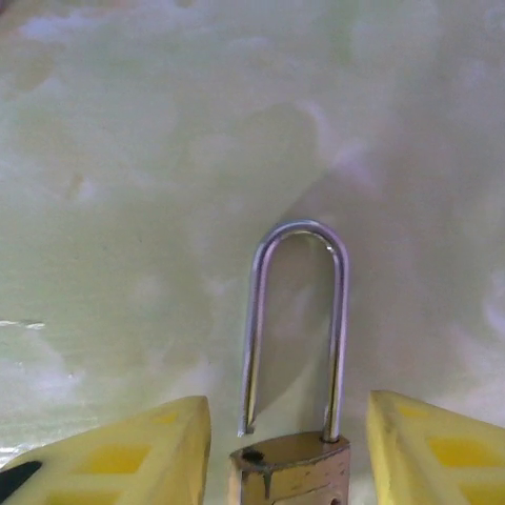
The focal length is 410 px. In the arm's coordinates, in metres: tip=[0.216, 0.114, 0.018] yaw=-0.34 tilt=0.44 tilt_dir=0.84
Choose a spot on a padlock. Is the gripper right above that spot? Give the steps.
Padlock: pixel (300, 468)
Going straight down, the gripper lands at: (280, 395)
Offset right in the image ≈ 0.001 m
Offset up in the image ≈ -0.010 m
Image right, in the arm's axes = (cos(yaw), sin(yaw)) = (cos(-0.34), sin(-0.34)) = (0.943, -0.333)
Image up, in the arm's axes = (-sin(yaw), cos(yaw)) = (0.333, 0.943)
Move = offset right × image right + offset up × image up = 0.001 × (0.943, -0.333) + (-0.010) × (0.333, 0.943) = (-0.002, -0.010) m
Target = tip + move = (0.216, 0.114) + (-0.002, -0.010) = (0.214, 0.104) m
Distance to move = √((-0.002)² + (-0.010)²) = 0.010 m
Lined up (within 0.02 m)? 0.010 < 0.02, so yes
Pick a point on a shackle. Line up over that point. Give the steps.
Shackle: pixel (302, 226)
Going straight down, the gripper lands at: (280, 395)
Offset right in the image ≈ 0.007 m
Offset up in the image ≈ 0.043 m
Image right, in the arm's axes = (cos(yaw), sin(yaw)) = (cos(-0.34), sin(-0.34)) = (0.943, -0.333)
Image up, in the arm's axes = (-sin(yaw), cos(yaw)) = (0.333, 0.943)
Move = offset right × image right + offset up × image up = 0.007 × (0.943, -0.333) + 0.043 × (0.333, 0.943) = (0.021, 0.038) m
Target = tip + move = (0.216, 0.114) + (0.021, 0.038) = (0.237, 0.152) m
Distance to move = √(0.021² + 0.038²) = 0.043 m
Already lined up (within 0.02 m)? 0.043 ≥ 0.02, so no
